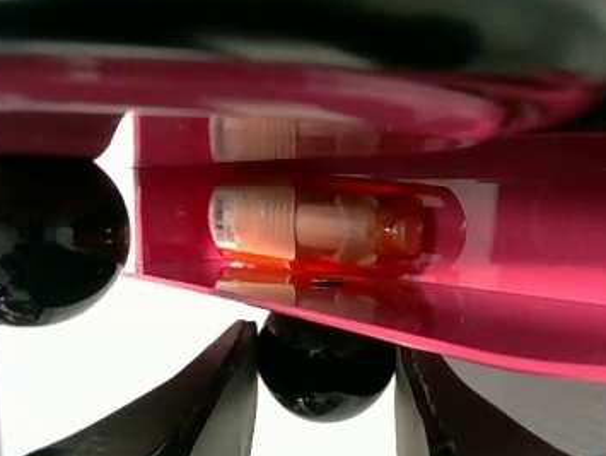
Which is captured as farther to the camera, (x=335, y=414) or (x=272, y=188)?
(x=272, y=188)

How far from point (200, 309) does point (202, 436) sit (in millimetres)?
213

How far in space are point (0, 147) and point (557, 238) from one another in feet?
0.327

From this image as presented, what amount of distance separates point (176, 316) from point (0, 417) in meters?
0.599

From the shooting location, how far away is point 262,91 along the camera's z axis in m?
0.054

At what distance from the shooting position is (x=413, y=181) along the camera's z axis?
15.0 cm

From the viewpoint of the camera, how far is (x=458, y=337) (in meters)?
0.092

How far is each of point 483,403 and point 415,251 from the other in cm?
5.4

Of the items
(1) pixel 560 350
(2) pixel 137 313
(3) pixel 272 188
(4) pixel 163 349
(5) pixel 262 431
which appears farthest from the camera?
(2) pixel 137 313

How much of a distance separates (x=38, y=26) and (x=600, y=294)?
0.106m

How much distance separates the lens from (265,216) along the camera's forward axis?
0.167m

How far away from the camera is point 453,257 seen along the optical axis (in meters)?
0.144

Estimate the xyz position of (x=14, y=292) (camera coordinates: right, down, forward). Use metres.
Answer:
(-0.048, 0.011, 0.116)

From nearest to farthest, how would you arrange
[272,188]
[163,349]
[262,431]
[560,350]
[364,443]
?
[560,350] → [272,188] → [364,443] → [262,431] → [163,349]

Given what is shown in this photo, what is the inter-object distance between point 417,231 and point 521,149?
0.028 m

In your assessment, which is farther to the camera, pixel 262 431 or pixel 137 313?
pixel 137 313

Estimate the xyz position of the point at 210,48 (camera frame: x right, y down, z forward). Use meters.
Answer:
(-0.006, -0.012, 0.047)

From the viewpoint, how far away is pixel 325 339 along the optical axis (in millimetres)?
136

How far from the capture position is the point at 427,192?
14.5cm

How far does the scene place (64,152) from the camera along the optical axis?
0.392ft

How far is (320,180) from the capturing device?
16.1cm

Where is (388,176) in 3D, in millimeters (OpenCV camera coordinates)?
(20, -12, 156)
